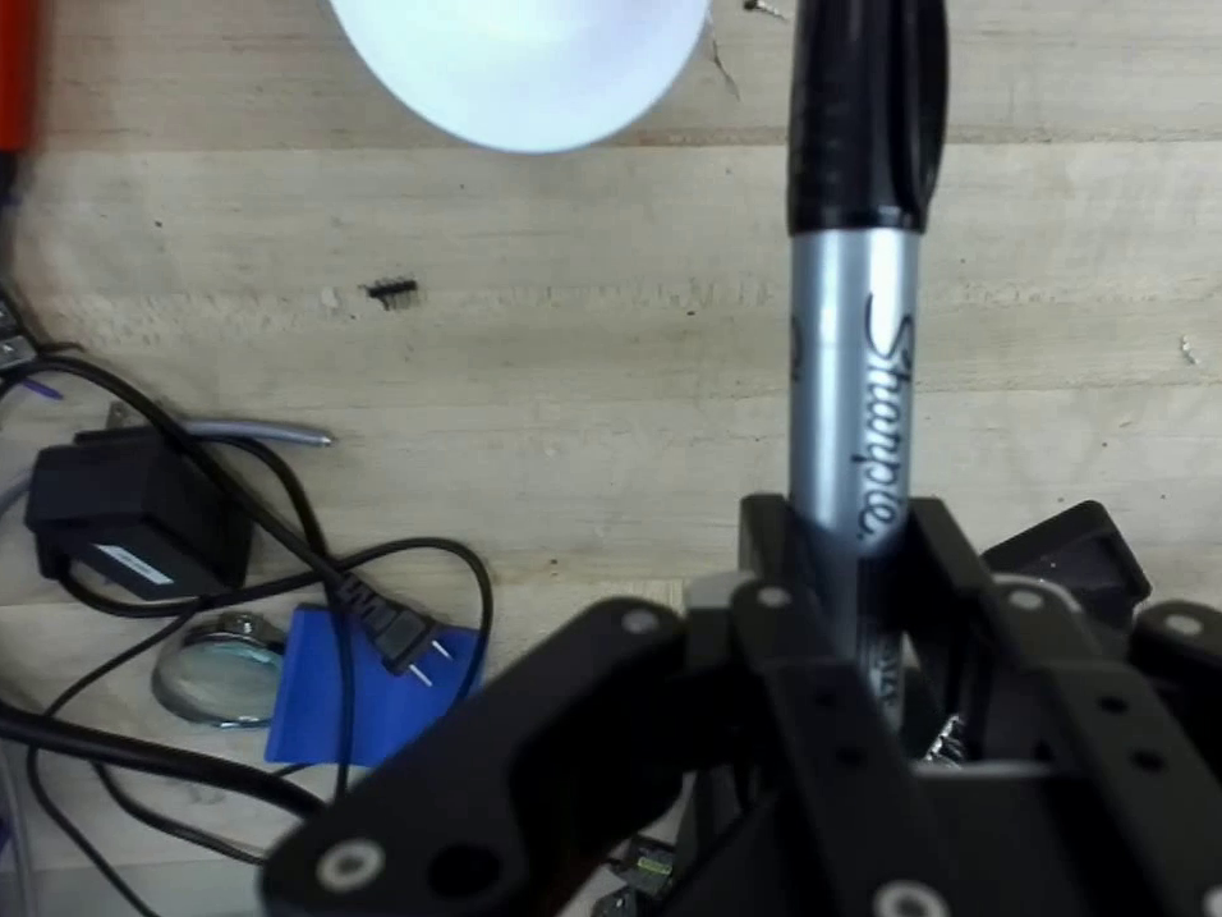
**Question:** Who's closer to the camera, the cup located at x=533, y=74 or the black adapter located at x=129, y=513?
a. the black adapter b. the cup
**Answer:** b

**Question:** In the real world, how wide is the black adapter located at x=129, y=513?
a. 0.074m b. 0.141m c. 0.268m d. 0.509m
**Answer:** a

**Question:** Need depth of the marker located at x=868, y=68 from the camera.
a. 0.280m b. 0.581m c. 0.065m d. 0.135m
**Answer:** d

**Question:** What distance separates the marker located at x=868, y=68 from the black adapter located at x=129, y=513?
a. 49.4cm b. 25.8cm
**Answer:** b

